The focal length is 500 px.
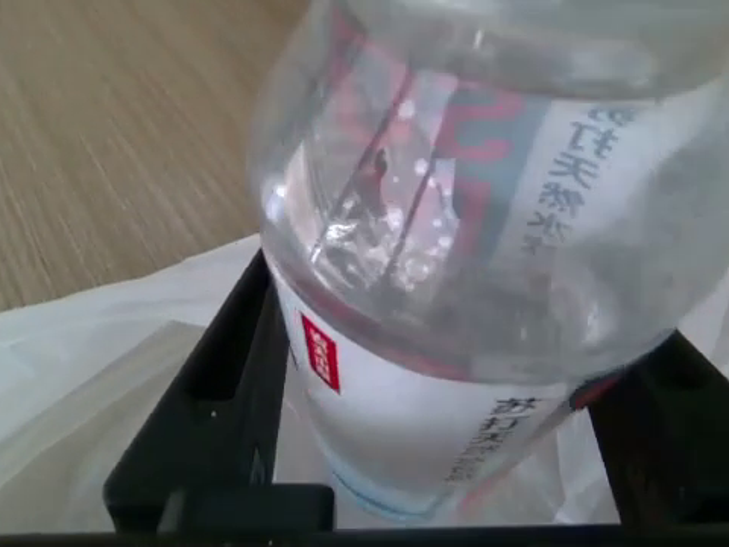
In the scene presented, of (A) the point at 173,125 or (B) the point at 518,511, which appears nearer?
(B) the point at 518,511

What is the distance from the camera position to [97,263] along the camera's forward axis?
0.637 ft

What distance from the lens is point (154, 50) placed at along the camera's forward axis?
26.9 cm

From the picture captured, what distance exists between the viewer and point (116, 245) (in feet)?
0.654

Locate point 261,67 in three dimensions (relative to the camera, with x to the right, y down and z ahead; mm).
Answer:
(-55, -111, 268)

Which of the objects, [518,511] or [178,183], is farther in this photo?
[178,183]

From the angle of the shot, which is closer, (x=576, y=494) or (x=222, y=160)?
(x=576, y=494)

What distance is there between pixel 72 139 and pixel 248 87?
86 millimetres

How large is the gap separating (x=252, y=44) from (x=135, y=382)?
205 mm

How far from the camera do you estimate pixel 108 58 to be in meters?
0.264

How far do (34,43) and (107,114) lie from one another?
74 millimetres

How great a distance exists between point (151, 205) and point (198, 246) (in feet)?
0.101

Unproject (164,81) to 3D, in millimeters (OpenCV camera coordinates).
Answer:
(-102, -99, 256)

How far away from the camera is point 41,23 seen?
10.88 inches

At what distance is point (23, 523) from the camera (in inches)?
5.44

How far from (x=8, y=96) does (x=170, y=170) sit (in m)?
0.097

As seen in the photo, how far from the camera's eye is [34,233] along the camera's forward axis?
0.657 feet

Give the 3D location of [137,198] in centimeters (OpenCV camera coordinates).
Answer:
(-9.6, -3.2, 21.3)

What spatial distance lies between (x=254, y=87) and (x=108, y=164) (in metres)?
0.083

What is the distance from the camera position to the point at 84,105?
24.3 cm

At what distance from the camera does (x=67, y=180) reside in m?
0.216
